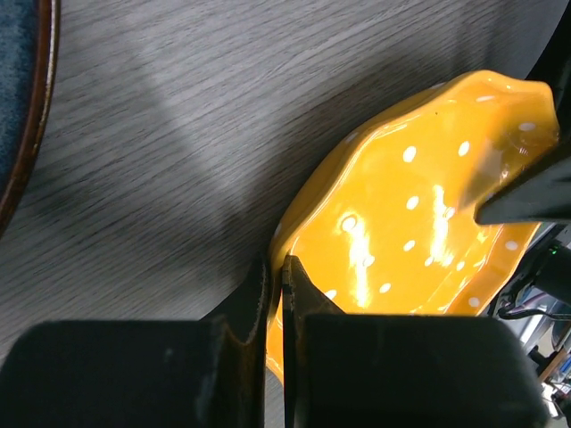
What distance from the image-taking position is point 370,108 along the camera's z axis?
153 millimetres

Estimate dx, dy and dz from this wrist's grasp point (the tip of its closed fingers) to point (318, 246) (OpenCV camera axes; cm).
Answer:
(1.8, -0.5, 0.6)

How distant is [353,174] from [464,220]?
0.360 feet

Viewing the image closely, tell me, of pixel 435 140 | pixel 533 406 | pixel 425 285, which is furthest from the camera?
pixel 425 285

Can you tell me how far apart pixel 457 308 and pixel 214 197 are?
205mm

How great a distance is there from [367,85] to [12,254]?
13.7 cm

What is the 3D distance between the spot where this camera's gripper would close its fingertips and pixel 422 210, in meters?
0.09

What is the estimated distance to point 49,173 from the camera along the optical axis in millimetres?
93

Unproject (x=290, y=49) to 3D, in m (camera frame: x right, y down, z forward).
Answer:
(0.001, -0.056, 0.118)

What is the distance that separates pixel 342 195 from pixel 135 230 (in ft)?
0.27

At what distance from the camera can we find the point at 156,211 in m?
0.12

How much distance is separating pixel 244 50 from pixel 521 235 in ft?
0.70

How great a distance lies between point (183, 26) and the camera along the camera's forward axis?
0.313ft

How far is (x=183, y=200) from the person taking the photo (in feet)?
0.39

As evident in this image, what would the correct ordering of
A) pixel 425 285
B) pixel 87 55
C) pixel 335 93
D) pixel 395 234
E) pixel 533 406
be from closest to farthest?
pixel 533 406
pixel 87 55
pixel 335 93
pixel 395 234
pixel 425 285

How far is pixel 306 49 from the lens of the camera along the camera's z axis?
12.1cm

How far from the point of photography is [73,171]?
0.314ft

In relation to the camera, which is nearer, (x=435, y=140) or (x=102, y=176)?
(x=102, y=176)

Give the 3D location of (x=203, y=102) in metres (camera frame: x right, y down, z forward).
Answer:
(-0.026, -0.035, 0.108)

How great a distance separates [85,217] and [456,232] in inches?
7.96

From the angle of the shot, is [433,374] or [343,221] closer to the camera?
[433,374]

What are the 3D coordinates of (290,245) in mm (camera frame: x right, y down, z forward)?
(1, 11, 126)

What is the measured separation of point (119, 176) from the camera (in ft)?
0.34

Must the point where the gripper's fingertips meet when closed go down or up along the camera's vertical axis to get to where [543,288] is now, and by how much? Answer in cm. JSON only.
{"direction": "down", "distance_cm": 7.1}

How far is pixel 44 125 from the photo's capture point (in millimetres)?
63

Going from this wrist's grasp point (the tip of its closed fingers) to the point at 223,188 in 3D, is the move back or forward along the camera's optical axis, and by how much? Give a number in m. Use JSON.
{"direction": "back", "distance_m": 0.022}

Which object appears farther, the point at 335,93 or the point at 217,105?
the point at 335,93
